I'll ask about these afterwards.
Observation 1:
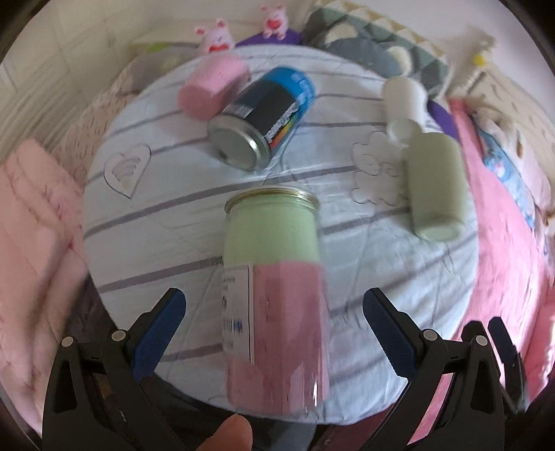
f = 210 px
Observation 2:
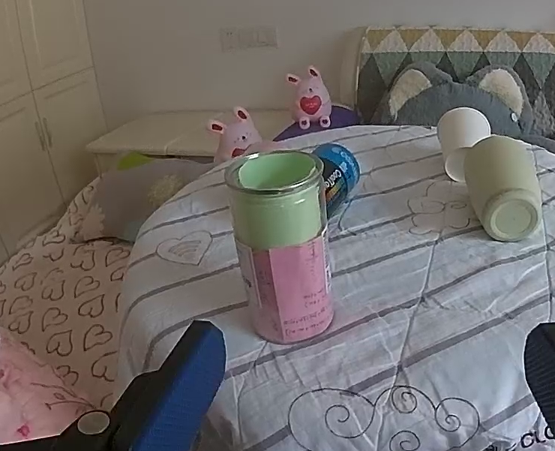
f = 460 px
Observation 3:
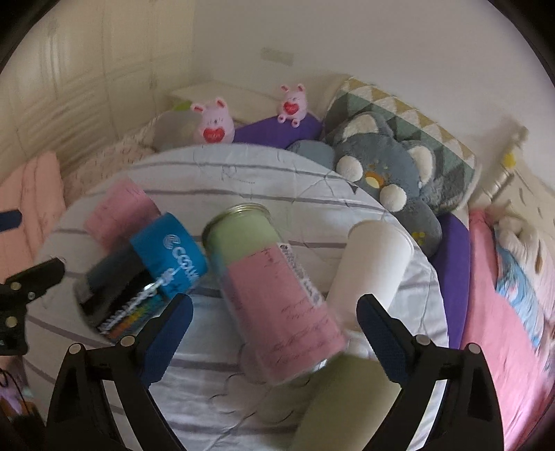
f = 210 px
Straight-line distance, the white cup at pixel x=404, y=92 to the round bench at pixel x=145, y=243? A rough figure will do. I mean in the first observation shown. Going straight from the white cup at pixel x=404, y=92 to the round bench at pixel x=145, y=243 covers 345 millimetres.
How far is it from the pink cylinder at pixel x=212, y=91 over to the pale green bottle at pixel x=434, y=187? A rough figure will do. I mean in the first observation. The distance of the pink cylinder at pixel x=212, y=91 from the pale green bottle at pixel x=434, y=187 is about 235 millimetres.
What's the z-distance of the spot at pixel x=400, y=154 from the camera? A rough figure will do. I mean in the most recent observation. Looking through the camera, the spot at pixel x=400, y=154 is about 587 millimetres away.
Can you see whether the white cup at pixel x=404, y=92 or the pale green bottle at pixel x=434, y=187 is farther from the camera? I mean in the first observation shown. Comparing the pale green bottle at pixel x=434, y=187 and the white cup at pixel x=404, y=92, the more distant object is the white cup.
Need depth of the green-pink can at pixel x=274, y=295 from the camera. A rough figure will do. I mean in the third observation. The range from the camera to the green-pink can at pixel x=274, y=295 is 132 millimetres.
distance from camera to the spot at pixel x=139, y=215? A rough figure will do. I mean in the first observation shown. The spot at pixel x=139, y=215 lies at roughly 168 millimetres from the camera.
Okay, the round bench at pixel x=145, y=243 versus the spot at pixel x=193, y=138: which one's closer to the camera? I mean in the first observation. Of the round bench at pixel x=145, y=243 and the spot at pixel x=193, y=138, the camera is closer to the round bench at pixel x=145, y=243.
